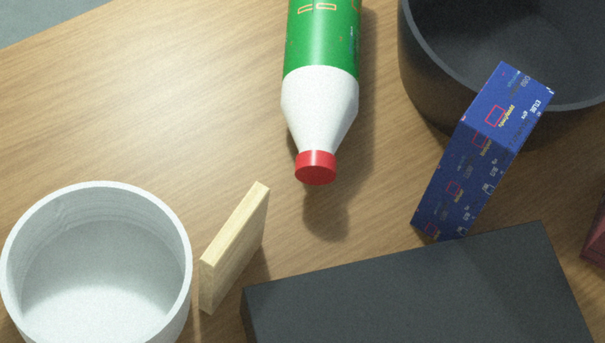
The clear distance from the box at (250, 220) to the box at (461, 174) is 11 centimetres.
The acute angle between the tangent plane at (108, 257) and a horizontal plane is 0 degrees.
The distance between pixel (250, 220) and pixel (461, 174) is 14 centimetres.
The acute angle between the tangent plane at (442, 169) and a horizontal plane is 90 degrees.
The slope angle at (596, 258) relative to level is 90 degrees.
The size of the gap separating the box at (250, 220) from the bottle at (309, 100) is 5 centimetres.
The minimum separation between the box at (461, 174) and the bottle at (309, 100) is 6 centimetres.
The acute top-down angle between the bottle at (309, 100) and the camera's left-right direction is 87 degrees.
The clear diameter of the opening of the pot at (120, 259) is 11 centimetres.
